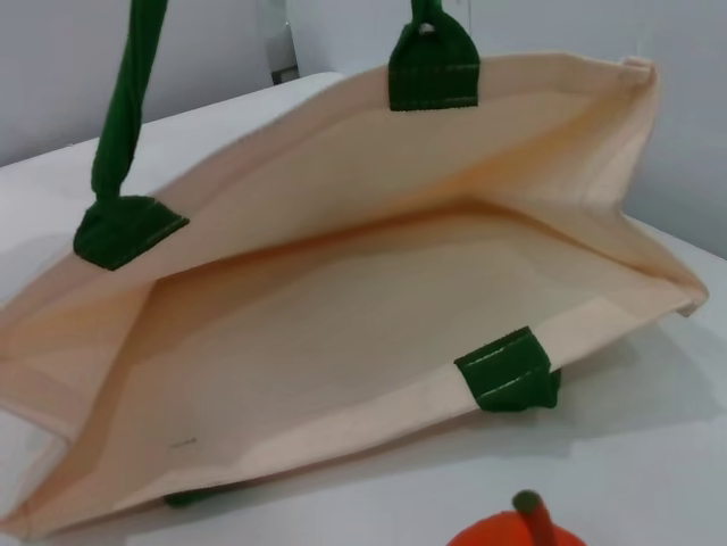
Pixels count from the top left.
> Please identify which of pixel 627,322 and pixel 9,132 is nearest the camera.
pixel 627,322
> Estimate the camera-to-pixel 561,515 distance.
~27.6 centimetres
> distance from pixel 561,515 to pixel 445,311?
~13.0 centimetres
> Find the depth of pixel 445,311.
~37.5 centimetres
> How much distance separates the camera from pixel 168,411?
~34.9 centimetres
